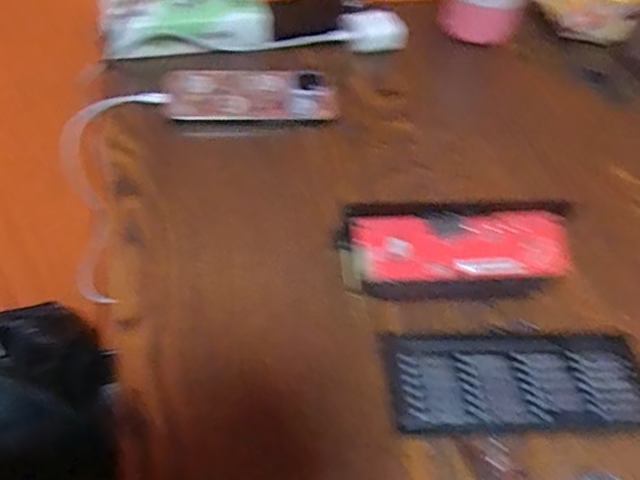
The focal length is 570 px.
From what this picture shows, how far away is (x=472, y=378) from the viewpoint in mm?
331

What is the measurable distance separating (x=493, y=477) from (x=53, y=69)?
0.58 m

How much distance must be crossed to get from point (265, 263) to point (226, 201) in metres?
0.07

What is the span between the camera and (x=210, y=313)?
14.16 inches

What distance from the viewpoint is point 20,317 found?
86.0 centimetres

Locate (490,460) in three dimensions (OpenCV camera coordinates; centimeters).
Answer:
(9.2, 12.0, 31.4)

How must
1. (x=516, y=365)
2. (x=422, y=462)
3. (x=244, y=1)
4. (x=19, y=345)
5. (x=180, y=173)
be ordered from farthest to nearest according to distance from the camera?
(x=19, y=345) > (x=244, y=1) > (x=180, y=173) > (x=516, y=365) > (x=422, y=462)

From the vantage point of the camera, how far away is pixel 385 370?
0.34 meters

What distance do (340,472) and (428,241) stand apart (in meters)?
0.15

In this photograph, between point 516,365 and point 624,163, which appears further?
point 624,163

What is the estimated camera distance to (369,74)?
0.54 meters

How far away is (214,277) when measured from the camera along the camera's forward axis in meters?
0.38

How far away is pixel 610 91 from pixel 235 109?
34.6 cm

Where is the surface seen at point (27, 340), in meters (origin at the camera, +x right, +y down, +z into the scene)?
(-0.443, 0.151, 0.838)

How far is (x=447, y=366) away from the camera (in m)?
0.34

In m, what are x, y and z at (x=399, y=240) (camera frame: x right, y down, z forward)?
(0.049, 0.000, 0.358)

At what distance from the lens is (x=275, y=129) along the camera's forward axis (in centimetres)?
48.6

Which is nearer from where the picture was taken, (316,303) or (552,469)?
(552,469)

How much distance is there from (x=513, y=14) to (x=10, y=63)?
51.3cm

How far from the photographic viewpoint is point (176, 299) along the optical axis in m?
0.36

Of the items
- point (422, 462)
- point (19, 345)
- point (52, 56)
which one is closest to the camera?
point (422, 462)

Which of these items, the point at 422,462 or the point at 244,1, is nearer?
the point at 422,462

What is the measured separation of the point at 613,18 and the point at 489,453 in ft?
1.58
